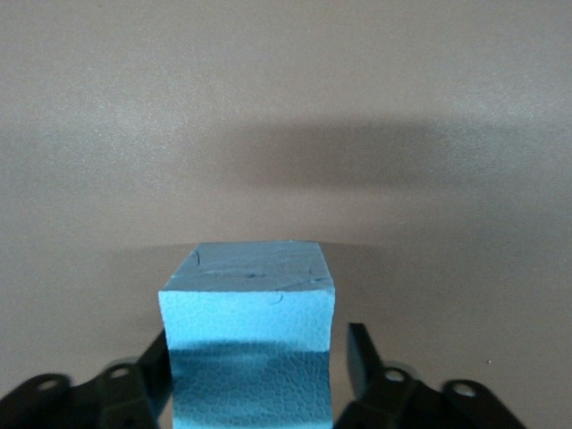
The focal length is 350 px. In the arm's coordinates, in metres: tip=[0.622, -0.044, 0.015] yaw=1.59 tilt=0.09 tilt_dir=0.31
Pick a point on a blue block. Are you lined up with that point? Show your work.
Blue block: pixel (247, 307)
Spot straight below the gripper: (267, 349)
Error right in the picture ~ -0.003 m
Error up in the picture ~ 0.043 m
Picture right, in the arm's axes = (cos(yaw), sin(yaw)) = (cos(1.59), sin(1.59)) = (-0.019, 1.000)
Picture up, in the arm's axes = (-sin(yaw), cos(yaw)) = (-1.000, -0.019)
Move = error right * picture right + error up * picture up = -0.003 * (-0.019, 1.000) + 0.043 * (-1.000, -0.019) = (-0.043, -0.004) m
New position = tip + move = (0.622, -0.044) + (-0.043, -0.004) = (0.579, -0.048) m
Distance to move = sqrt((-0.043)**2 + (-0.004)**2) = 0.043 m
Lined up (within 0.02 m)? 0.043 >= 0.02, so no
